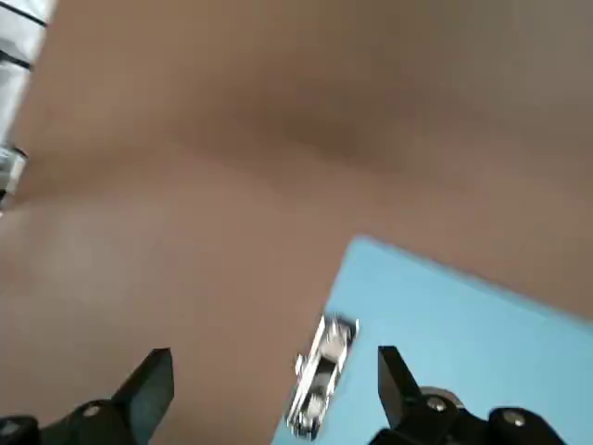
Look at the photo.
distance from camera to the spot at pixel 402,66?
A: 41.6 centimetres B: 27.1 centimetres C: 63.7 centimetres D: 97.7 centimetres
B
How far is the spot at pixel 334,76 from where the picture was taken?
A: 28.4 centimetres B: 46.3 centimetres
A
Identify whichever of the spot at pixel 159,89 and the spot at pixel 490,213 lies farther from the camera.
A: the spot at pixel 159,89 B: the spot at pixel 490,213
A
From the camera's viewpoint, is the spot at pixel 123,82 closer in than the clip located at 319,371?
A: Yes B: No
B
Estimate, in the real 3D scene, the distance from the clip located at 319,371 to the spot at pixel 123,82.
A: 145.0 centimetres B: 314.5 centimetres C: 66.9 centimetres D: 30.9 centimetres
D
Give the depth of the spot at pixel 302,278 relative to the camera.
A: 13.9 centimetres B: 59.2 centimetres C: 28.7 centimetres D: 122.2 centimetres
C
How far does the camera sit from the spot at pixel 219,428?
A: 49.6 centimetres B: 18.3 centimetres C: 30.2 centimetres D: 81.6 centimetres
C
